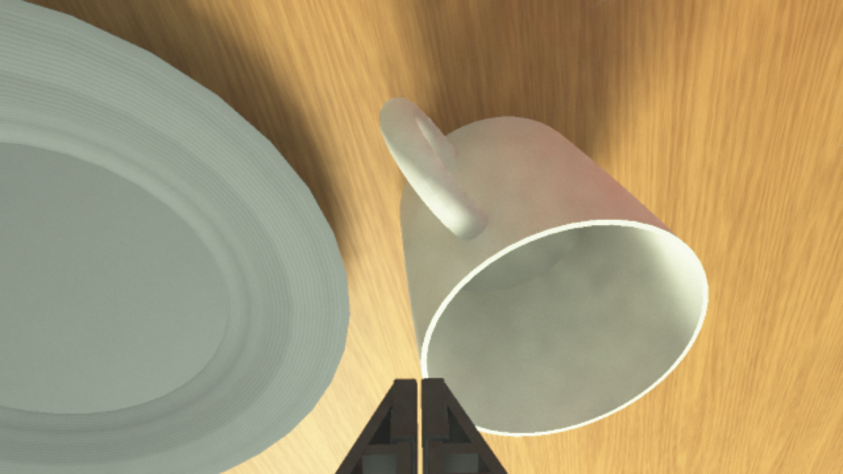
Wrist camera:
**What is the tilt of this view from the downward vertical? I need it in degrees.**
35°

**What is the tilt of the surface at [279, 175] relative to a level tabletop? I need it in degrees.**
12°

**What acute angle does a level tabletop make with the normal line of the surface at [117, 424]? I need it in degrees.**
71°

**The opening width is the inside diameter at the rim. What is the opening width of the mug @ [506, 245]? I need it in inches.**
3.3 inches

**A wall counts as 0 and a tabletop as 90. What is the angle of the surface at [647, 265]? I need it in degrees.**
2°

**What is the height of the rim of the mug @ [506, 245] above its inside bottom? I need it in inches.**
2.8 inches

